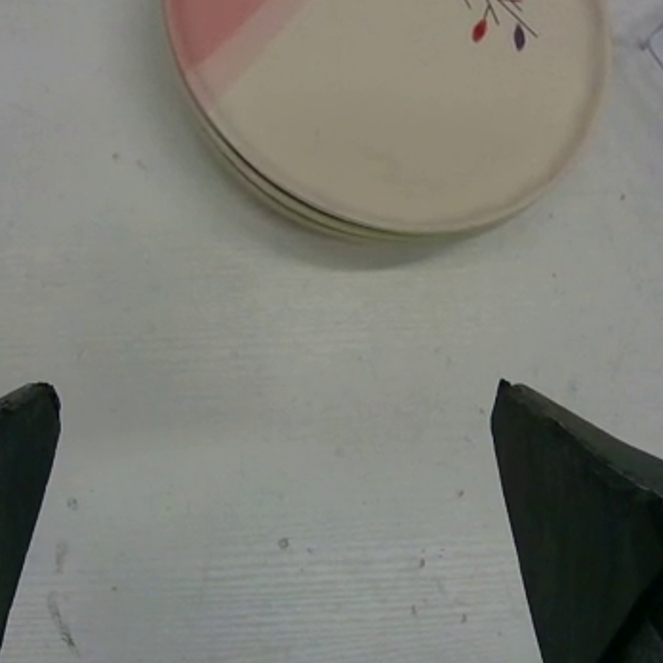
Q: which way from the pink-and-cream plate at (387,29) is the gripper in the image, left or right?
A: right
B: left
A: B
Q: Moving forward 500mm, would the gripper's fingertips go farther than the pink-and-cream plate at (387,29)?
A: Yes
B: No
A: A
